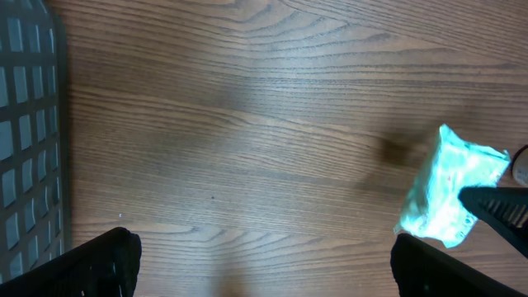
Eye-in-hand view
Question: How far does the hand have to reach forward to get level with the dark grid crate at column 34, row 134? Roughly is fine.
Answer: Approximately 13 centimetres.

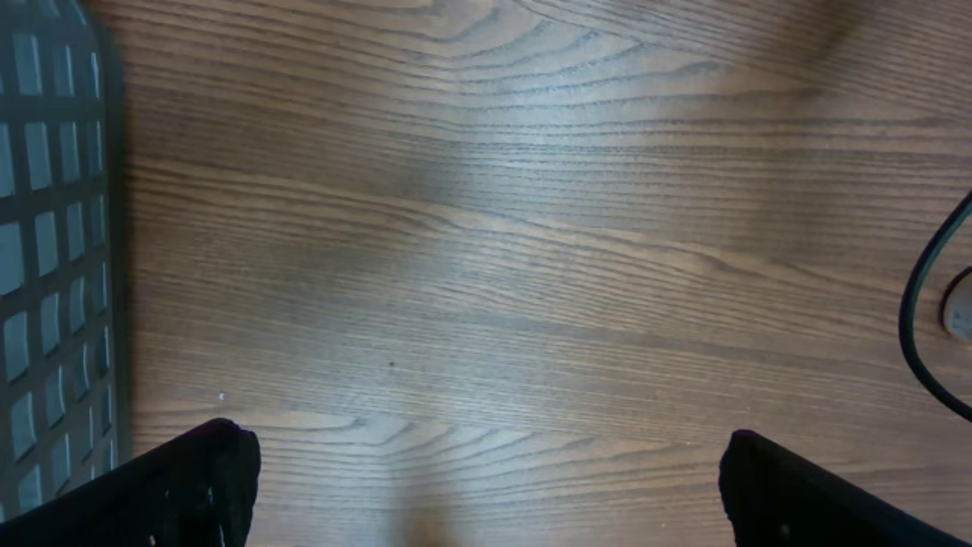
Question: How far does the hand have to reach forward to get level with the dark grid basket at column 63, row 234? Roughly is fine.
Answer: Approximately 13 centimetres.

